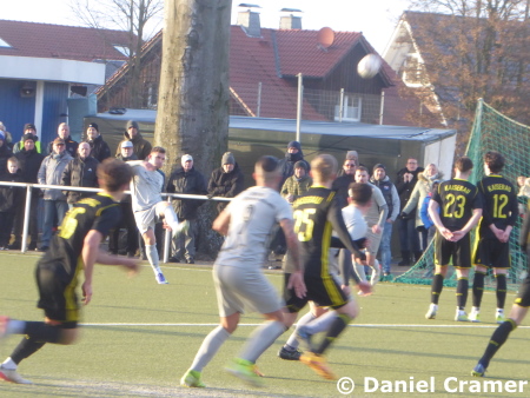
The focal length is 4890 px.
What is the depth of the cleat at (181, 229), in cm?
6240.0
